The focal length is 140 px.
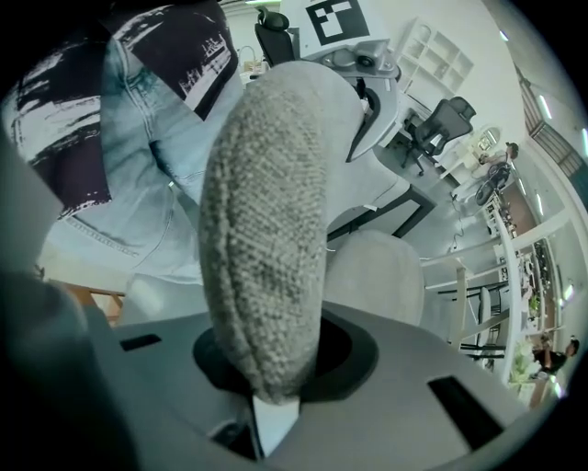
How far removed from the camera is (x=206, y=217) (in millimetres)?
99

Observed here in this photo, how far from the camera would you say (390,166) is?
1489mm

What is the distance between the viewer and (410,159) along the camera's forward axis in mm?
1712

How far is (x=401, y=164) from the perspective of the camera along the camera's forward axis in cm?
157.6
